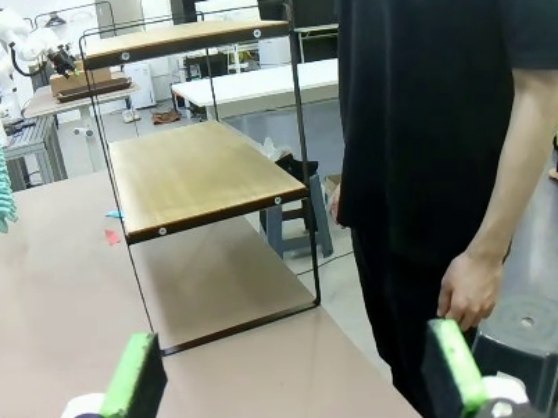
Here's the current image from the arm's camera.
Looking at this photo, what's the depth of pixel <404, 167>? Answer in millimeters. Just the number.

687

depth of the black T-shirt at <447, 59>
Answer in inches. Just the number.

22.8

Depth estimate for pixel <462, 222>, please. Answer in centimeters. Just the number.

67.7

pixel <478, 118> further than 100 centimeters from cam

No

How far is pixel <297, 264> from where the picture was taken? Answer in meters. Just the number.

2.367

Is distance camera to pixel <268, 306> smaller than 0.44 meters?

No

